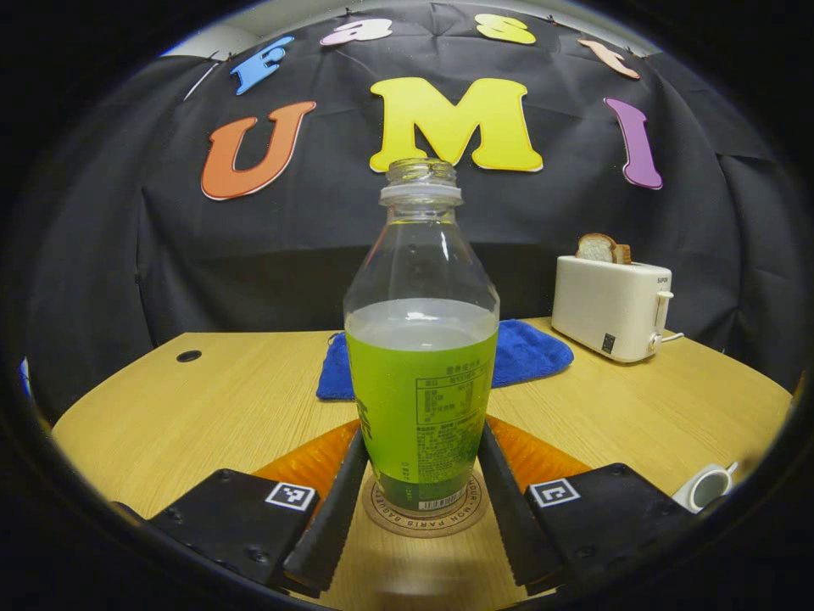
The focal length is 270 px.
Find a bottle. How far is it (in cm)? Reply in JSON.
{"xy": [420, 299], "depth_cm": 8.8}
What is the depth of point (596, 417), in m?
0.193
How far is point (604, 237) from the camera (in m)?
0.332
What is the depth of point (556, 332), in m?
0.427
